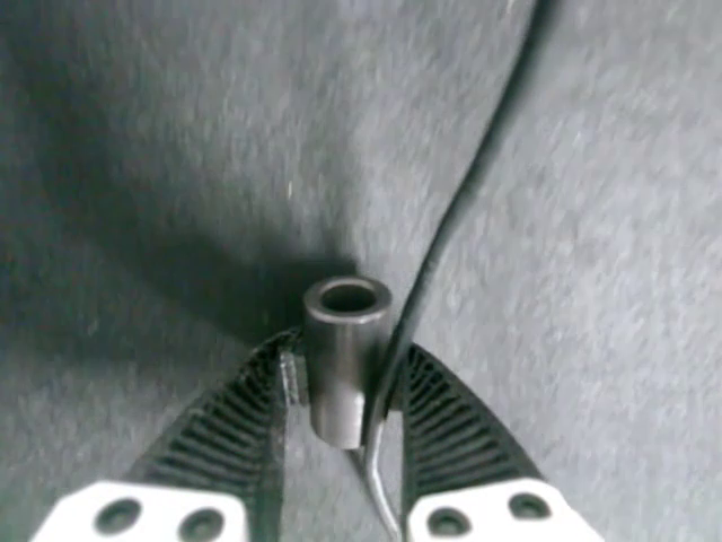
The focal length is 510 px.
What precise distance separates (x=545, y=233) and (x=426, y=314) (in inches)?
1.39

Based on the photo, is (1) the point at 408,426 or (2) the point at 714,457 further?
(2) the point at 714,457

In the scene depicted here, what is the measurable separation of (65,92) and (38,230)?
0.111 ft

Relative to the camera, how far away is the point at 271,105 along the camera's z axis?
0.12 m

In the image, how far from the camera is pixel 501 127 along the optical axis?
0.12 metres

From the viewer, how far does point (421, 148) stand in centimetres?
11.9

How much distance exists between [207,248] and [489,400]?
0.08m

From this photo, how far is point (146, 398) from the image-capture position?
0.14 m

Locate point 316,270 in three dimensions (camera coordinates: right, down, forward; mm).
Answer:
(-10, 2, 127)

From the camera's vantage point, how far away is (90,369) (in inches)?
5.29

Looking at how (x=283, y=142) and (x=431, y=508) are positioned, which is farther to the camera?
(x=283, y=142)

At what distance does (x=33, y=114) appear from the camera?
0.384ft

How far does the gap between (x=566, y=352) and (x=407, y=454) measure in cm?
6.7

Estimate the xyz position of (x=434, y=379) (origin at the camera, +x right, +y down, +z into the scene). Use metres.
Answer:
(0.017, 0.024, 0.106)

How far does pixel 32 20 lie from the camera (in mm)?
111

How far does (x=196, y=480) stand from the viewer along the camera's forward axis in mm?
82
